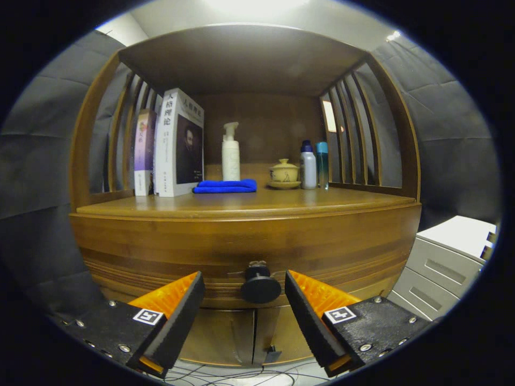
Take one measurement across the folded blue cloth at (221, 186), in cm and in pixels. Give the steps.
True size ≈ 13.6 cm
Edges: (193, 187), (256, 185)
Size in pixels = sqrt((256 - 193)^2 + (187 - 185)^2) = 63 px
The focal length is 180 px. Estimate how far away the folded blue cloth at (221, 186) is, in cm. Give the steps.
Depth = focal length * true size / size in pixels = 180 * 13.6 / 63 = 38.9 cm
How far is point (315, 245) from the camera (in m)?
0.17
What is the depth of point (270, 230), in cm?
17.2
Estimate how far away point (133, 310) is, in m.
0.06
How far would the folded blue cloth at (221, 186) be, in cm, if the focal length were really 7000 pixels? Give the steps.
Depth = focal length * true size / size in pixels = 7000 * 13.6 / 63 = 1511.1 cm
